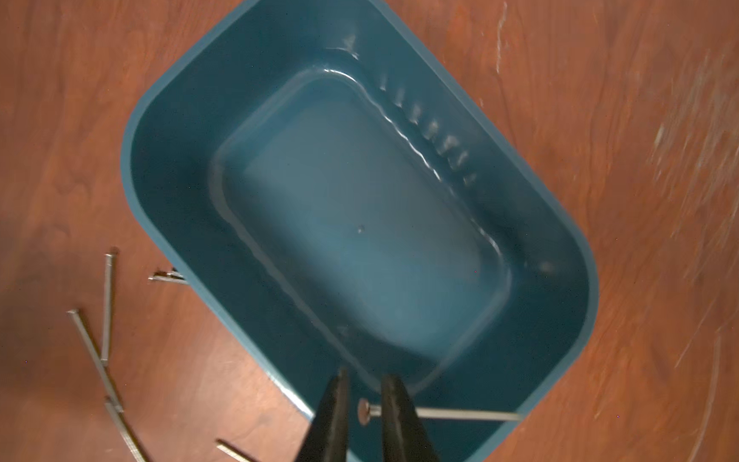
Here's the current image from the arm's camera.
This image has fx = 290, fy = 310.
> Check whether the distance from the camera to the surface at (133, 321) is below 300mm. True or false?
true
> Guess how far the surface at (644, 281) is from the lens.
approximately 225mm
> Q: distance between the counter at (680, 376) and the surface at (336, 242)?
approximately 286mm
